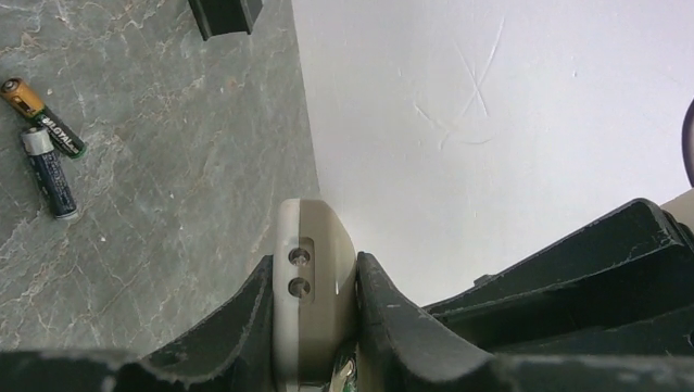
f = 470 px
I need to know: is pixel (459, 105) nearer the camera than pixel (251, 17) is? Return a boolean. False
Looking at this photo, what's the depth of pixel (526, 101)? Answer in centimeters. 67.0
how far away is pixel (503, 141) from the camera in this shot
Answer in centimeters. 69.7
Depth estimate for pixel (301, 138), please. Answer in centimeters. 63.4
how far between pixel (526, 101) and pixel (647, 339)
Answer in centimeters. 56.3
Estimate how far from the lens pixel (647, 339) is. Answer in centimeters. 15.9
